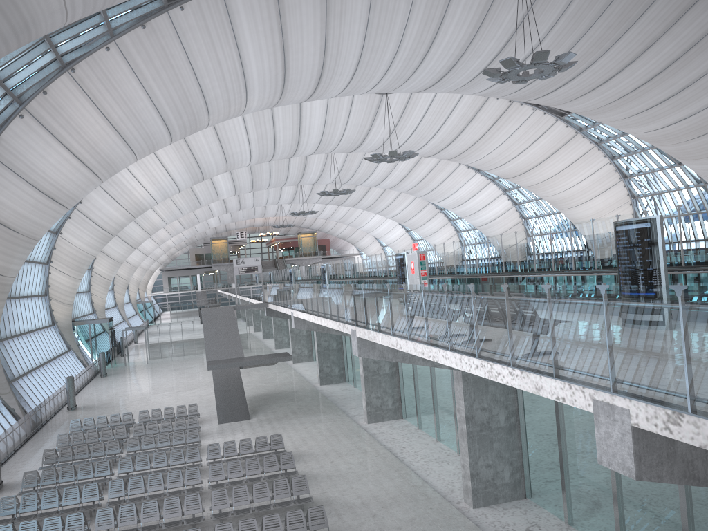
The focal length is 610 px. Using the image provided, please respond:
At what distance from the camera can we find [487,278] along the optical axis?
1846cm

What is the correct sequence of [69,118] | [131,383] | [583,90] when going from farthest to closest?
[131,383]
[583,90]
[69,118]

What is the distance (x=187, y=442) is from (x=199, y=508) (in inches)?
291

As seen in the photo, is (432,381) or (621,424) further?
(432,381)

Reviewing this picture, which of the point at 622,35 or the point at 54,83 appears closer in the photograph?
the point at 54,83

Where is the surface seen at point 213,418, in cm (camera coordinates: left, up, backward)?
(659, -717, -2872)

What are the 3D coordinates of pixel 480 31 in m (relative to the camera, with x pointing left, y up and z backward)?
(-6.34, 11.75, -30.79)

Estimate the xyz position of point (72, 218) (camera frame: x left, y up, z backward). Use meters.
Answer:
(19.68, 3.26, -42.83)

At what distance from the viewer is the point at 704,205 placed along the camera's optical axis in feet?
40.6

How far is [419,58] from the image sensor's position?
3223 centimetres

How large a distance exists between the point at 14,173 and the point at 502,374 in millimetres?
24620

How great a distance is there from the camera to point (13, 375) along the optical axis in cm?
3199

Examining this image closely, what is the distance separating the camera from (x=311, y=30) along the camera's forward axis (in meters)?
27.8

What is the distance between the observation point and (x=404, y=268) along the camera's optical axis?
22.0 m

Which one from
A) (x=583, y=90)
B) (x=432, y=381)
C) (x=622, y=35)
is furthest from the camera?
(x=583, y=90)

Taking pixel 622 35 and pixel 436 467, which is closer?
pixel 436 467

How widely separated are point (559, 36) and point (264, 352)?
33397 millimetres

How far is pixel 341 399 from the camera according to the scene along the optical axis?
3095 centimetres

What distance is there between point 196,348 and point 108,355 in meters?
6.99

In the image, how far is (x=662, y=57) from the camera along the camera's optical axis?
33571mm

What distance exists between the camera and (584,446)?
45.2 ft

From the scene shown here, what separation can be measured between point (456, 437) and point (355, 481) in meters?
4.02

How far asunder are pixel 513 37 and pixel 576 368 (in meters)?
28.9
